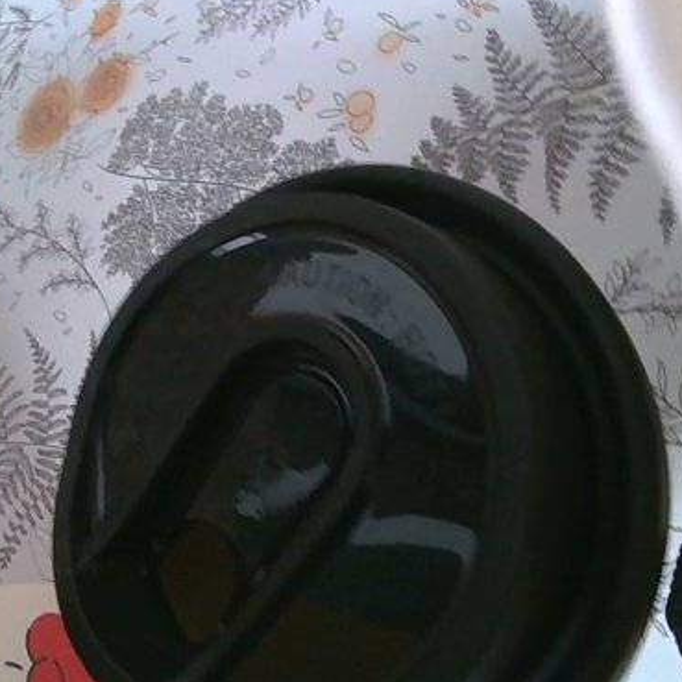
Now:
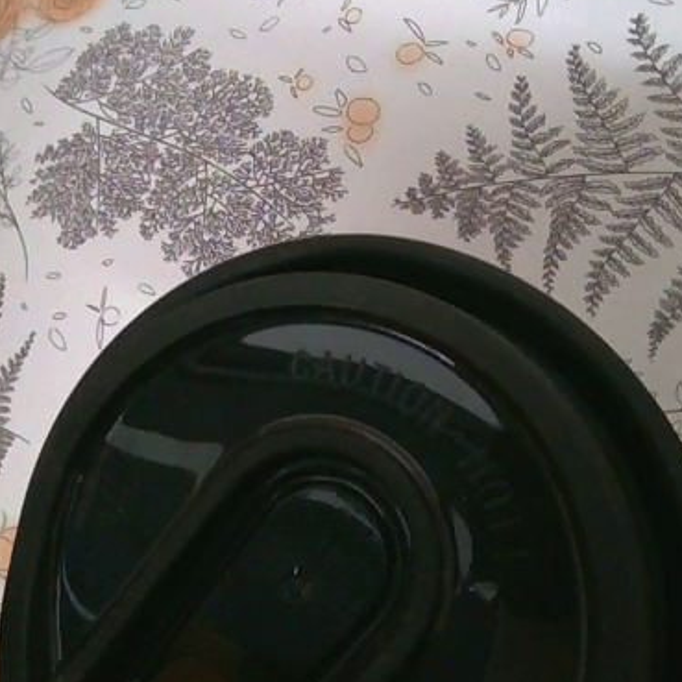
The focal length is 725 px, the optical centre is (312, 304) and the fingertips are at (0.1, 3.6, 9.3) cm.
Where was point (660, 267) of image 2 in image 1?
[652, 157]
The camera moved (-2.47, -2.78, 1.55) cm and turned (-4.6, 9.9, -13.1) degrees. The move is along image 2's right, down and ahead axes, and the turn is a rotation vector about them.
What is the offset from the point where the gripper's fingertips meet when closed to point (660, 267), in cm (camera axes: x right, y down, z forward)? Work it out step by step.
Match in image 1: (652, 157)
Lens distortion: small
With the camera's turn undone = (652, 157) rotated by (4.6, -9.9, 13.1) degrees = (543, 171)
Shift in x = 543 - 660 = -117 px
Pixels from centre = 543 - 312 = 231 px
Depth = (focal length * move right - pixels from centre * move ahead) / shift = (725 * (-2.47) - 231 * 1.55) / (-117) = (-1790.75 - 358.05) / (-117) = -2148.8 / (-117) = 18.4 cm
Right of the camera = (x - centre x) * depth / focal length = (660 - 312) * 18.4 / 725 = 8.8 cm
Down from the camera = (y - centre y) * depth / focal length = (267 - 304) * 18.4 / 725 = -0.9 cm
From the fingertips = (right, down, depth) - fingertips = (8.8, -0.9, 18.4) - (0.1, 3.6, 9.3) = (8.7, -4.5, 9.1) cm
Between the fingers? no
